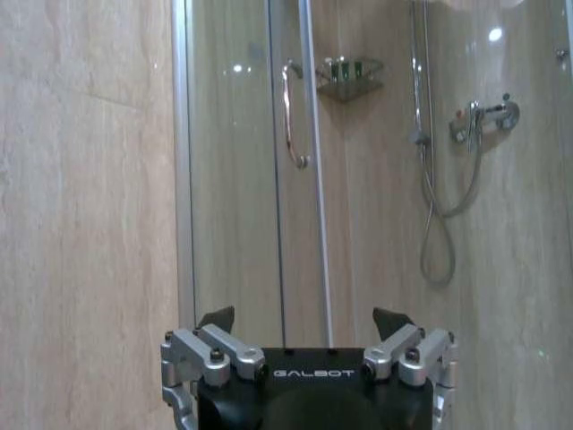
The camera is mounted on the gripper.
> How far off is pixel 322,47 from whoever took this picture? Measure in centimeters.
141.7 cm
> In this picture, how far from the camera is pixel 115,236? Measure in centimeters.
71.9 cm
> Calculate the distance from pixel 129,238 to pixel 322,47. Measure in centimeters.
109.7 cm
